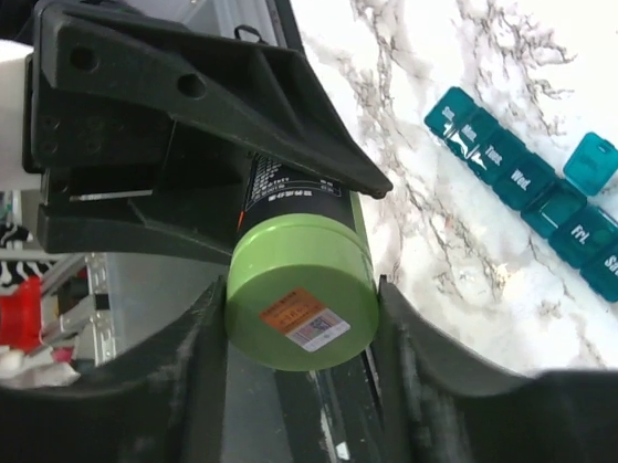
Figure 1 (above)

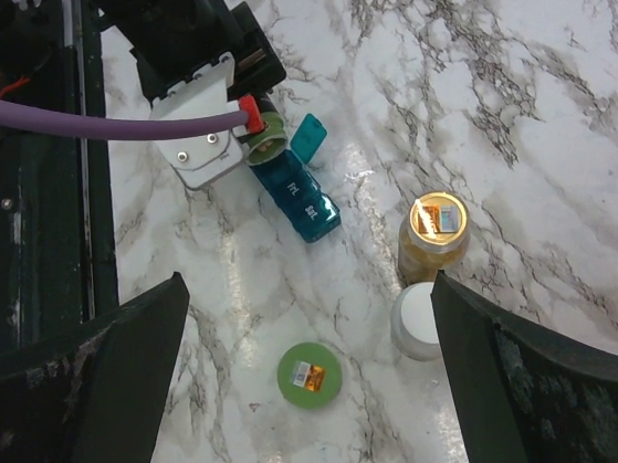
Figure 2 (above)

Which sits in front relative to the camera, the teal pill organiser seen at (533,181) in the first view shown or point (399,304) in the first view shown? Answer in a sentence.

Looking at the teal pill organiser seen at (533,181) in the first view shown and point (399,304) in the first view shown, what sits nearer the lens is point (399,304) in the first view shown.

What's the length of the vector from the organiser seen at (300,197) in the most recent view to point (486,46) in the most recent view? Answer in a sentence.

The 3D distance between the organiser seen at (300,197) in the most recent view and point (486,46) in the most recent view comes to 0.246 metres.

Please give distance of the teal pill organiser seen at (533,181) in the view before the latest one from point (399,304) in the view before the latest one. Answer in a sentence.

Between the teal pill organiser seen at (533,181) in the view before the latest one and point (399,304) in the view before the latest one, the distance is 0.240 metres.

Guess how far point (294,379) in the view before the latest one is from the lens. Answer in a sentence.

Along the camera's viewing axis, point (294,379) in the view before the latest one is 0.471 metres out.

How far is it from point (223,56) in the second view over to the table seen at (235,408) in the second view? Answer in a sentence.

Point (223,56) in the second view and the table seen at (235,408) in the second view sit about 0.266 metres from each other.

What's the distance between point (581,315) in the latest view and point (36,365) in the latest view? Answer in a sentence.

Going straight from point (581,315) in the latest view to point (36,365) in the latest view covers 0.364 metres.

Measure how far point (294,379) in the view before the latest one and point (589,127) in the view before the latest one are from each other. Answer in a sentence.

Taking depth into account, point (294,379) in the view before the latest one and point (589,127) in the view before the latest one are 0.363 metres apart.

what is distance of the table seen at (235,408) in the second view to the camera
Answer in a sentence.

The camera is separated from the table seen at (235,408) in the second view by 0.353 metres.

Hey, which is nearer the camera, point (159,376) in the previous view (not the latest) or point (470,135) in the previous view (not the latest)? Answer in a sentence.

Of point (159,376) in the previous view (not the latest) and point (470,135) in the previous view (not the latest), nearest the camera position is point (159,376) in the previous view (not the latest).

